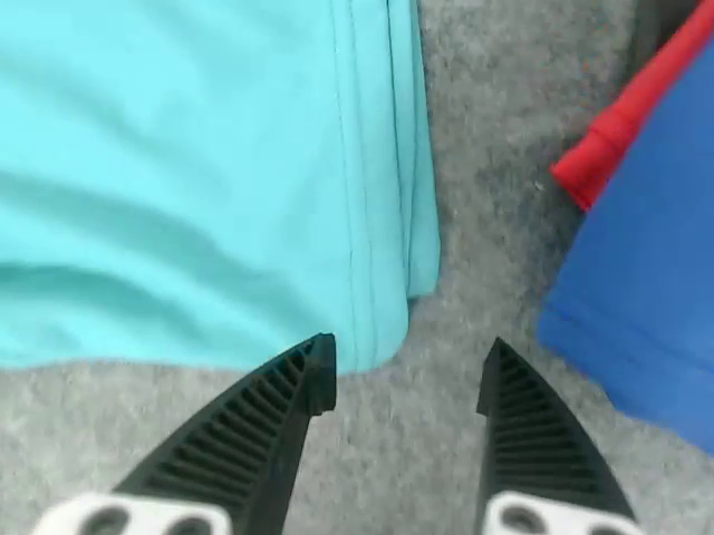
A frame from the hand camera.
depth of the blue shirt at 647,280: 0.134 m
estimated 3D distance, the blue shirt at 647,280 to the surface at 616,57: 0.087 m
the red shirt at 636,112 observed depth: 0.155 m
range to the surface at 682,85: 0.138 m
